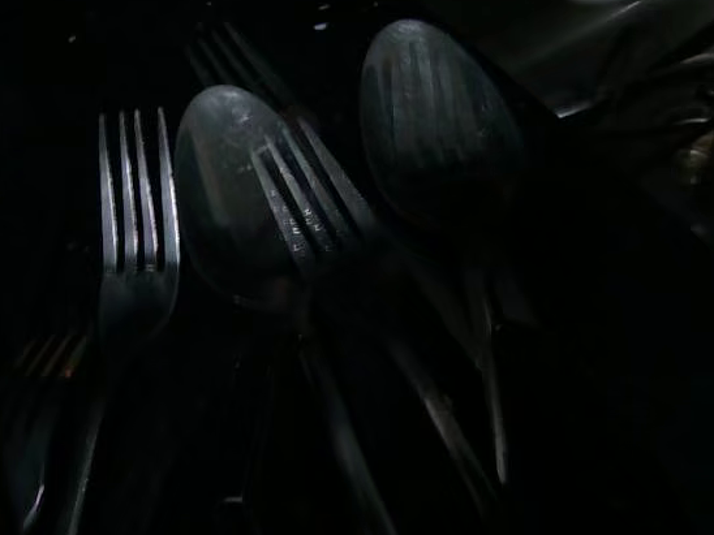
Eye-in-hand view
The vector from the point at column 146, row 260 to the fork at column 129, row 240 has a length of 1.0 cm.
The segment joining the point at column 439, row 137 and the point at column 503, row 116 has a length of 1.8 cm.
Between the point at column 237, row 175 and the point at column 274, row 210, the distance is 1.5 cm.
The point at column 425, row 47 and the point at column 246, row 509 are 11.7 cm apart.
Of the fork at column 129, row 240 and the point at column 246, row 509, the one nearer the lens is the point at column 246, row 509.
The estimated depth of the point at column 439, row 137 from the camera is 13.0 cm.
